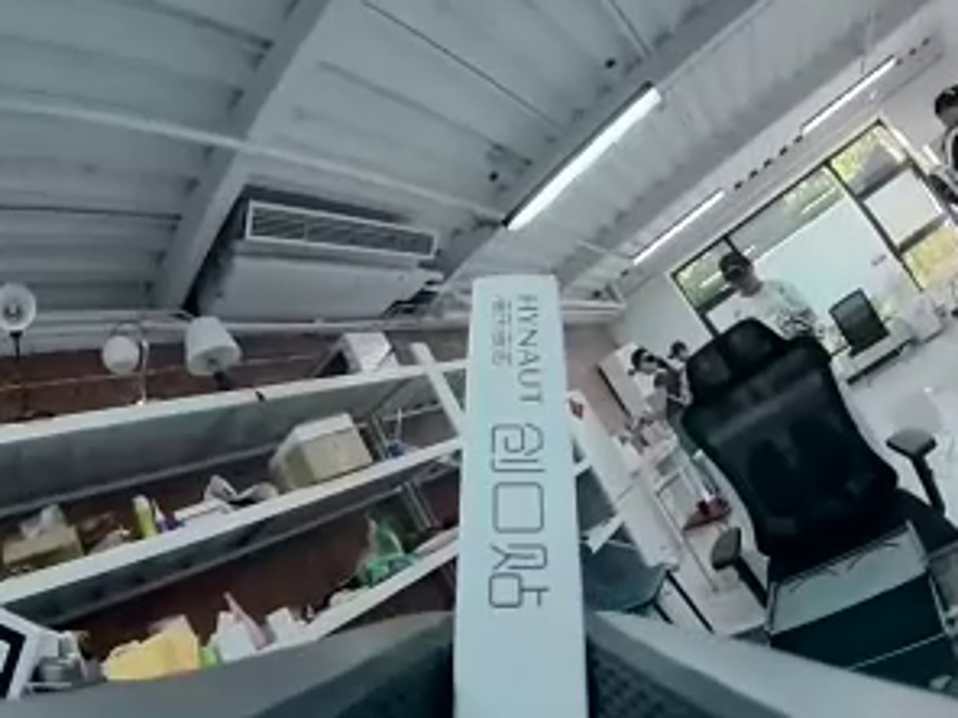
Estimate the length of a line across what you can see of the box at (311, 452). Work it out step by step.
Real size ≈ 35.8 cm
Edges: (270, 467), (359, 437)
Apparent size = √((359 - 270)² + (467 - 437)²) = 94 px
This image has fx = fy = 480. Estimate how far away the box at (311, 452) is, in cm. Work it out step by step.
Depth = focal length · real size / apparent size = 480 · 35.8 / 94 = 182.8 cm
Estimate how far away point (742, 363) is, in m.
1.492
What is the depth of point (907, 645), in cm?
48.4
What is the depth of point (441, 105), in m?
2.285
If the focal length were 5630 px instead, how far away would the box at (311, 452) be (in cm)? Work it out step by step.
Depth = focal length · real size / apparent size = 5630 · 35.8 / 94 = 2144.2 cm
